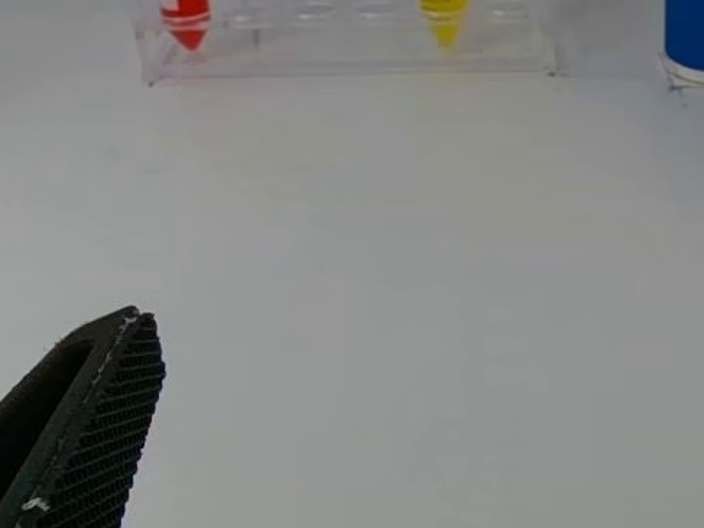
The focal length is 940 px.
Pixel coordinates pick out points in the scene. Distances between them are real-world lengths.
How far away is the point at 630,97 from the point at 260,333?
0.263 metres

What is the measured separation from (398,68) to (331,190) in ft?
0.461

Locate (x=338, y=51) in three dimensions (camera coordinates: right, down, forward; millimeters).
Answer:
(-6, -122, 569)

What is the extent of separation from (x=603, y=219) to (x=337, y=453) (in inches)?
6.93

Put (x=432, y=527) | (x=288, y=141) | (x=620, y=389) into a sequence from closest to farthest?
1. (x=432, y=527)
2. (x=620, y=389)
3. (x=288, y=141)

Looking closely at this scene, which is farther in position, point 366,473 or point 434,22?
point 434,22

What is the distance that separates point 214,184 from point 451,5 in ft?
0.579

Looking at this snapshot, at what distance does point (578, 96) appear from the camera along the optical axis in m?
0.514

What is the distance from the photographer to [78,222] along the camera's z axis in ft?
1.433

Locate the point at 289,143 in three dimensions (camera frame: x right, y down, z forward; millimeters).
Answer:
(-30, -59, 486)

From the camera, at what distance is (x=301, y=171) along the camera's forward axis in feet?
1.515

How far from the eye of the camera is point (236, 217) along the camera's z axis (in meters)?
0.429

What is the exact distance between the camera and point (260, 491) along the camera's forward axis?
289mm

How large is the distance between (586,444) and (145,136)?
0.305 meters

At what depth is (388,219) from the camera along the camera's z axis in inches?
16.52

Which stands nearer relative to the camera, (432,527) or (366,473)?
(432,527)

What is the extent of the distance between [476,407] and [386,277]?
86mm

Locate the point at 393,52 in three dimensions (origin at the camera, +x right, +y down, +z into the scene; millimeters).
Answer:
(26, -121, 561)

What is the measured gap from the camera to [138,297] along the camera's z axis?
1.260ft

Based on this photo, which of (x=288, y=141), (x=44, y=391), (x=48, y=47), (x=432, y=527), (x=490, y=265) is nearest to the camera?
(x=44, y=391)

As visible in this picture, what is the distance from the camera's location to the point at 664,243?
387mm

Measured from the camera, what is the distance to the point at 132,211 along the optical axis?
44.1cm

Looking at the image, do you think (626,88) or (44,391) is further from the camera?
(626,88)
